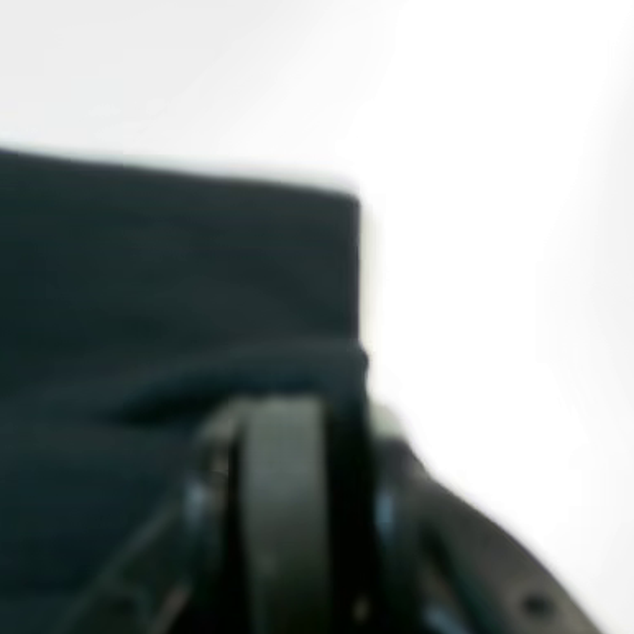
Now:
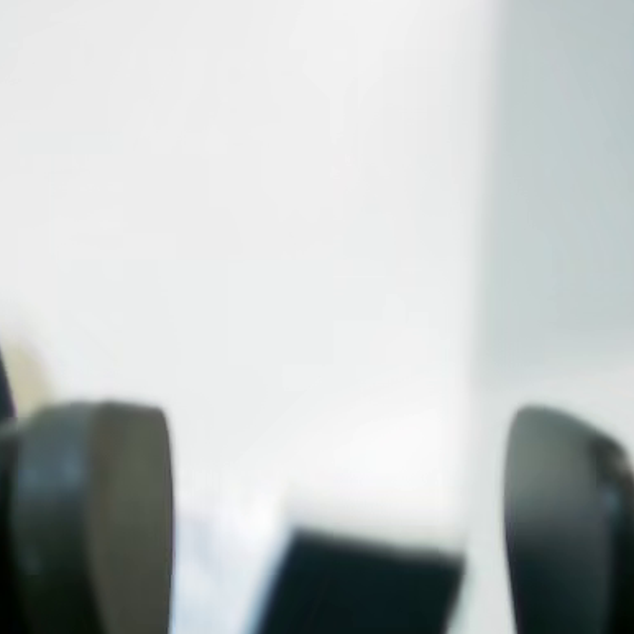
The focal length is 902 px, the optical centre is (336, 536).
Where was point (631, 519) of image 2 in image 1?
on the gripper
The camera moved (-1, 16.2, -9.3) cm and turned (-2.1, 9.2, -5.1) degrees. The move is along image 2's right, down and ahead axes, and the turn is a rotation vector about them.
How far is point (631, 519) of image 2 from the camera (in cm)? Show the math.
Match in image 1: it moves with the camera, so can't triangulate
Depth by eye: about 8.7 cm
